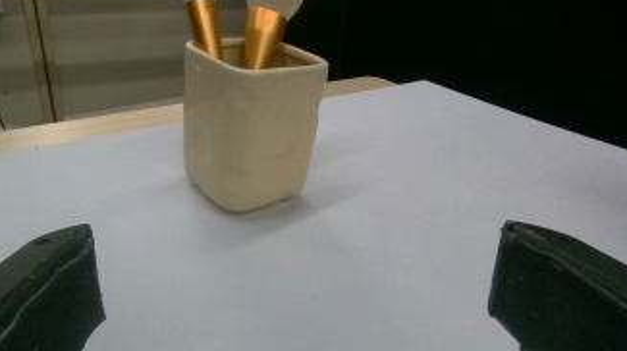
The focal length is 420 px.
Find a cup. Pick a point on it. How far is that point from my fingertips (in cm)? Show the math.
Where the fingertips would meet: pixel (289, 239), depth ≈ 11.4 cm
Cup: pixel (251, 108), depth ≈ 26.2 cm
Forward = object depth − fingertip depth = 26.2 − 11.4 = 14.8 cm
Right of the fingertips ≈ -1.1 cm
Down from the fingertips ≈ -7.2 cm
Distance = √(forward² + right² + down²) = √(14.8² + (-1.1)² + (-7.2)²) = 16.5 cm
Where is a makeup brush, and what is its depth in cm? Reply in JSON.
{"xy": [263, 39], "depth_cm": 30.6}
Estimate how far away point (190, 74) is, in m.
0.29
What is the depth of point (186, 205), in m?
0.32
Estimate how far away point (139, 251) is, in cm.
27.0
